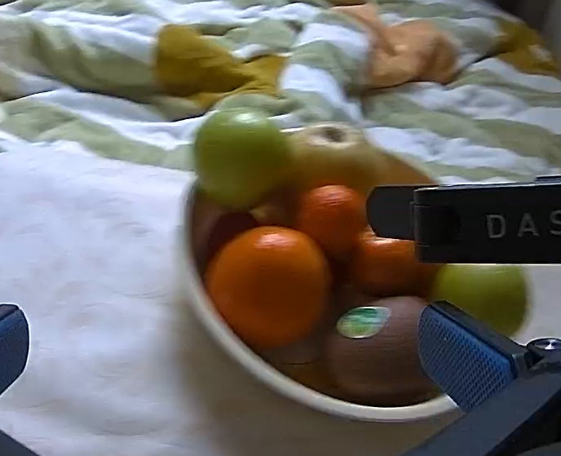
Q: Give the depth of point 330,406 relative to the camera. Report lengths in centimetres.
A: 25.4
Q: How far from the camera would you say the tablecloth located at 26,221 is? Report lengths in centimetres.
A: 31.3
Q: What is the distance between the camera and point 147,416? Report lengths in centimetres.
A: 26.1
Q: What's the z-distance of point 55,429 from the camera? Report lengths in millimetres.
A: 243
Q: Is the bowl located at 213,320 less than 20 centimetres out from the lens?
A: no
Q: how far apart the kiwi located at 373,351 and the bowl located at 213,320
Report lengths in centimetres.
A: 7.4
